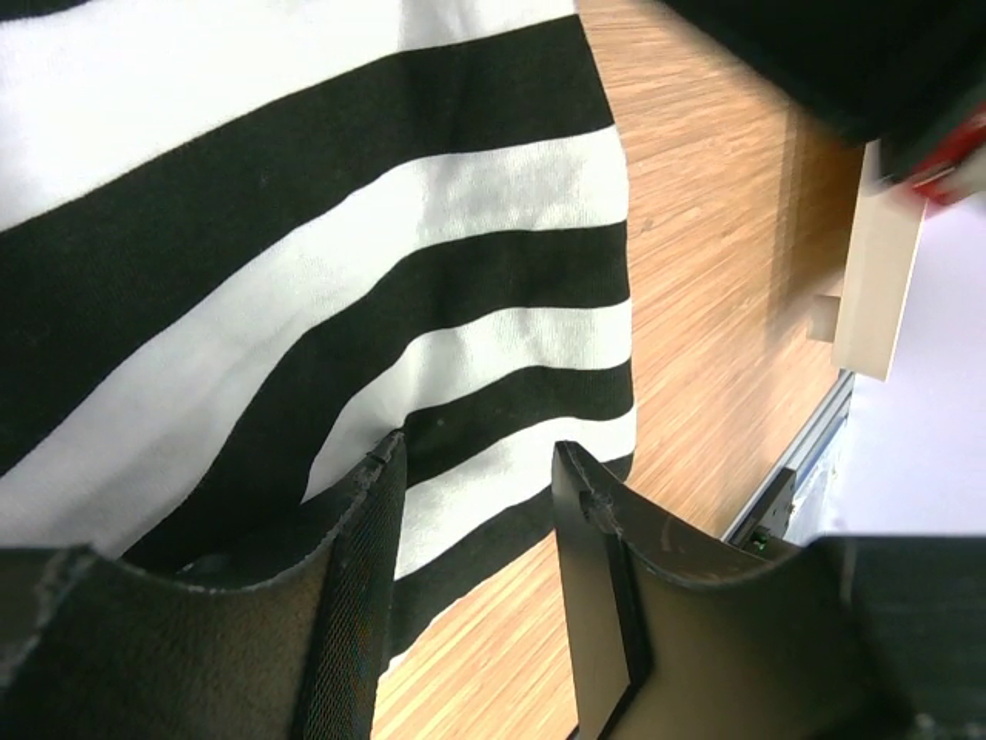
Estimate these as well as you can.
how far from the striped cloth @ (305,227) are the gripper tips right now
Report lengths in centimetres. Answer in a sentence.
The striped cloth is located 6.8 centimetres from the end effector's fingertips.
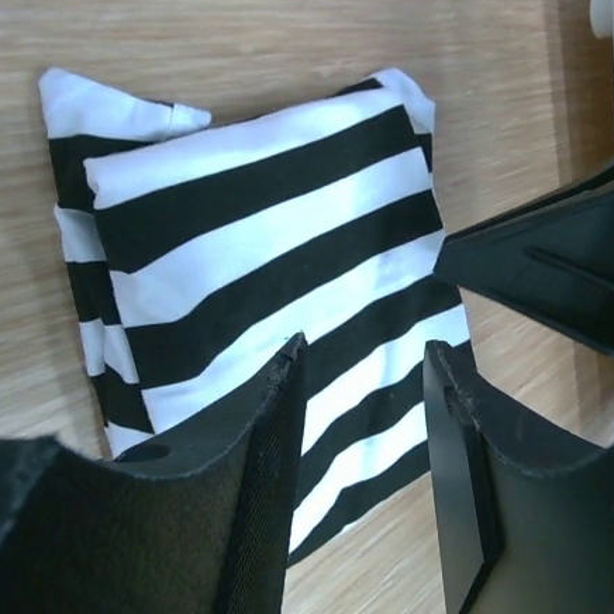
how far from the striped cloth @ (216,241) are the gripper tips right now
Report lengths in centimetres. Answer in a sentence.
The striped cloth is located 7.0 centimetres from the end effector's fingertips.
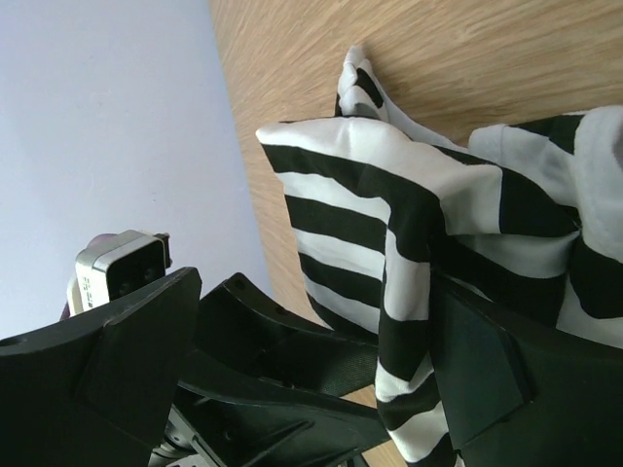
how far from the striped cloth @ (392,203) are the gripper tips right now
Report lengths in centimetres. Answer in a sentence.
The striped cloth @ (392,203) is located 4.7 centimetres from the end effector's fingertips.
